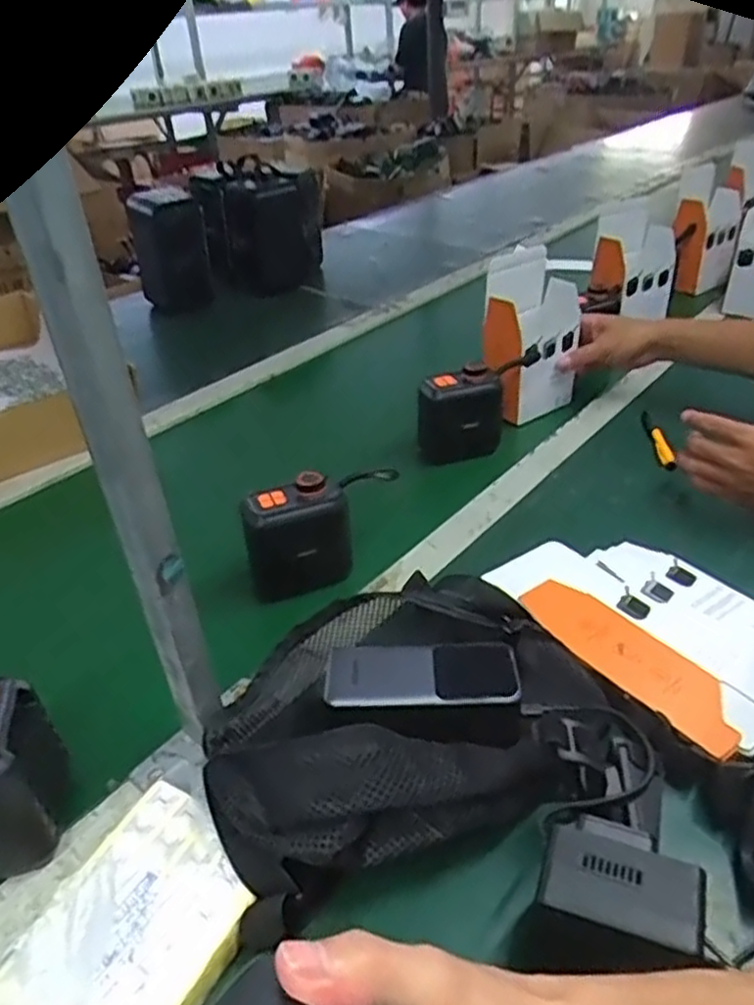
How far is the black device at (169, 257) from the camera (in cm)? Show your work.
Endpoints: (158, 186), (184, 311)
True span ~ 21.2 cm
Span in pixels = sqrt((184 - 158)**2 + (311 - 186)**2) = 128 px
Focal length ~ 740 px
Distance = focal length * true span / span in pixels = 740 * 21.2 / 128 = 122.6 cm
